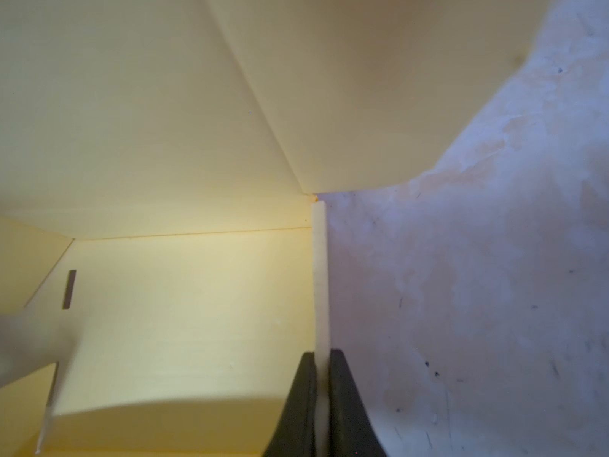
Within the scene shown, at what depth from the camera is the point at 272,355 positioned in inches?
5.12

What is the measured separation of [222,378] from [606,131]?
0.22 m

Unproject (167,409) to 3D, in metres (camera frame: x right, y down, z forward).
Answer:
(-0.068, 0.085, 0.134)

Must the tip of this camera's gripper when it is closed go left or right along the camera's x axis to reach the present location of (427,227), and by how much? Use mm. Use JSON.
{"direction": "right", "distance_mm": 58}

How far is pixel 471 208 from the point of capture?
0.12 meters

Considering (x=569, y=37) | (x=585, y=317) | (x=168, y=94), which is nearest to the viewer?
(x=168, y=94)

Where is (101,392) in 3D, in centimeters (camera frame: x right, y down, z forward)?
(-10.5, 7.9, 14.1)

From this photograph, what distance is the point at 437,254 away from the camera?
124mm

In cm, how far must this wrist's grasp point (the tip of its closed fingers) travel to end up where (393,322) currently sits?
4.8

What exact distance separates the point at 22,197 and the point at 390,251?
15.9 centimetres

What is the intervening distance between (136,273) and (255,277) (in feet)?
0.23

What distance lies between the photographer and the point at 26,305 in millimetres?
157

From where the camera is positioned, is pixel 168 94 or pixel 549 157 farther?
pixel 549 157

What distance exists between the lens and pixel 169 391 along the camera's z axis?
136 mm

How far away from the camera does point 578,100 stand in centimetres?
12.3

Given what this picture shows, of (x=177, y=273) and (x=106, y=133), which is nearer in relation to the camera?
(x=106, y=133)

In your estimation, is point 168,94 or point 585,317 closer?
point 168,94

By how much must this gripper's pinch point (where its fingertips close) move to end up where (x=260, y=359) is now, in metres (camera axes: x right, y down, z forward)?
(-0.026, 0.012, 0.035)

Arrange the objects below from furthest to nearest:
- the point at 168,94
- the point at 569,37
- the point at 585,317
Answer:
1. the point at 569,37
2. the point at 585,317
3. the point at 168,94

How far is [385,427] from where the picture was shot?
115 mm

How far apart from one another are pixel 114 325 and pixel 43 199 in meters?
0.07

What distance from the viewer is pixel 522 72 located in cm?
13.3

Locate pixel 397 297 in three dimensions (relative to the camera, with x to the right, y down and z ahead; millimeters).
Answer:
(46, 32, 124)

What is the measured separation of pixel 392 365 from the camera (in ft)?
0.39

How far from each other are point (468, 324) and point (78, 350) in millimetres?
201

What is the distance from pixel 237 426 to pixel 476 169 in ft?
0.56

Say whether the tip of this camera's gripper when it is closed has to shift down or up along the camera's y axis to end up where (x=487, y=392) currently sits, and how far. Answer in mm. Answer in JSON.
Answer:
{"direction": "down", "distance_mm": 18}
